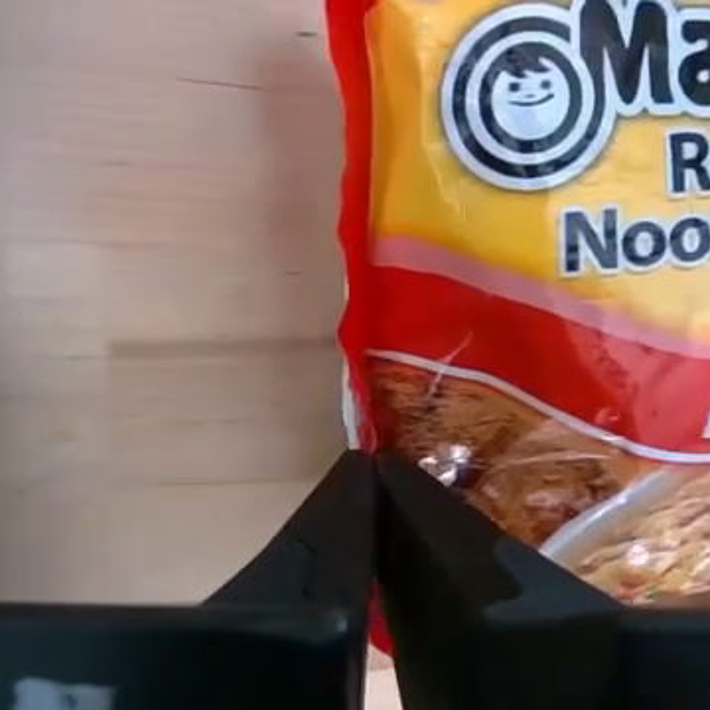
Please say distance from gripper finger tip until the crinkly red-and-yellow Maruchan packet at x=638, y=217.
57 millimetres

